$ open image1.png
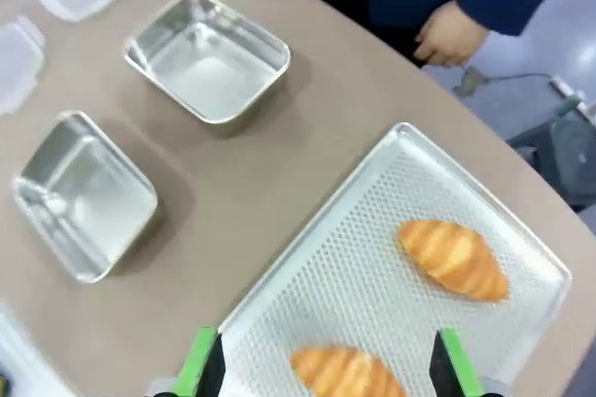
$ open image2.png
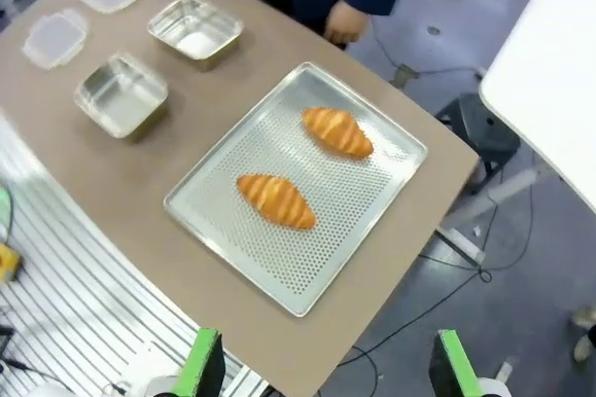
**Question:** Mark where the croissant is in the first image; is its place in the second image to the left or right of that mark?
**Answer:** left

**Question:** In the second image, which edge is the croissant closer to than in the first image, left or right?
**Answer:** left

